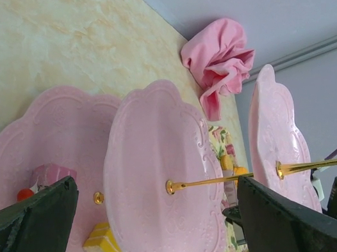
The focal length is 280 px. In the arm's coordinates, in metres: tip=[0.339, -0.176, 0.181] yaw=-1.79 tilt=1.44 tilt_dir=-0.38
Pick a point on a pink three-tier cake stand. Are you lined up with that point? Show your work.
Pink three-tier cake stand: pixel (162, 153)
Going straight down, the gripper lands at: (11, 225)
Error right in the picture ≈ 0.081 m
Error up in the picture ≈ 0.069 m
Picture right, in the arm's axes = (cos(yaw), sin(yaw)) = (cos(-1.79), sin(-1.79)) = (-0.217, -0.976)
Picture up, in the arm's axes = (-sin(yaw), cos(yaw)) = (0.976, -0.217)
Move = error right × picture right + error up × picture up = 0.081 × (-0.217, -0.976) + 0.069 × (0.976, -0.217) = (0.050, -0.094) m
New position = tip + move = (0.339, -0.176) + (0.050, -0.094) = (0.389, -0.270) m
Length of the move = √(0.050² + (-0.094)²) = 0.106 m
Lined up (within 0.02 m)? 0.106 ≥ 0.02, so no
